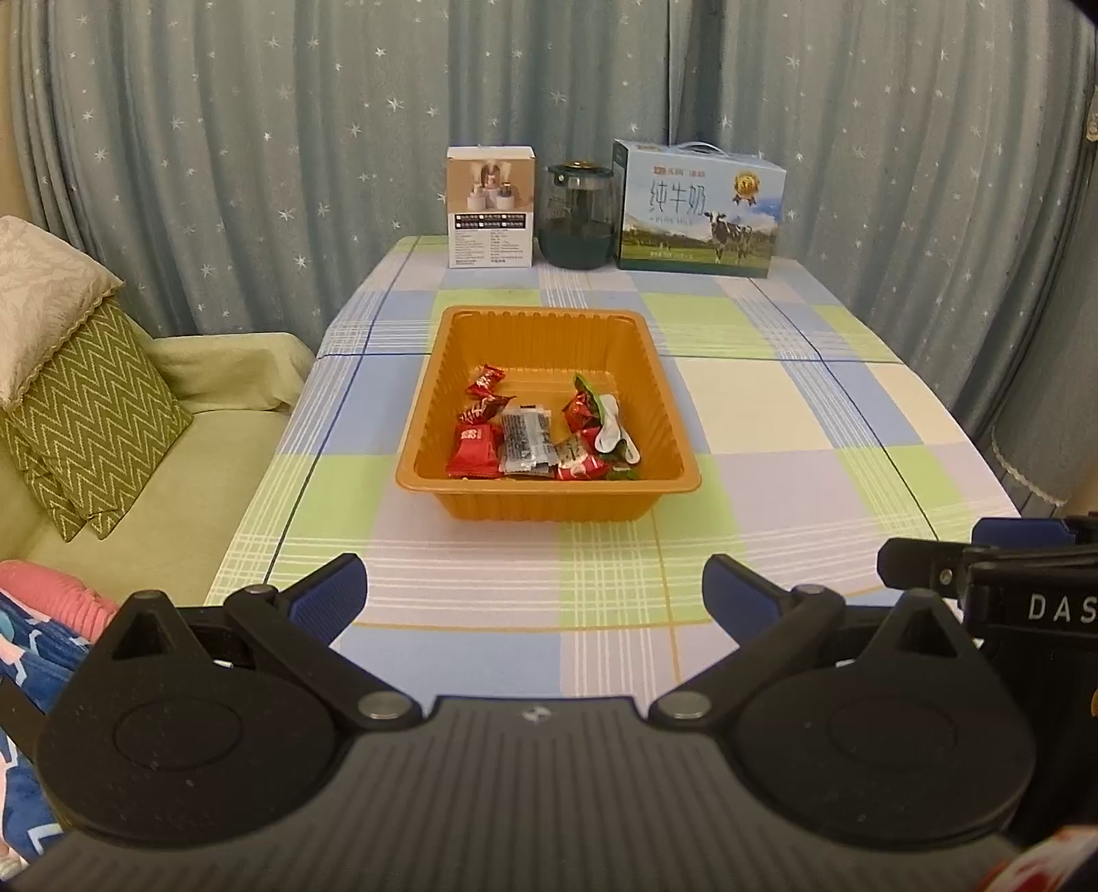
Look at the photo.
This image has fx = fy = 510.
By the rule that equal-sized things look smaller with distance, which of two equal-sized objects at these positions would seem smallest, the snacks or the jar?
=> the jar
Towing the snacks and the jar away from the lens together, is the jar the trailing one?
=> no
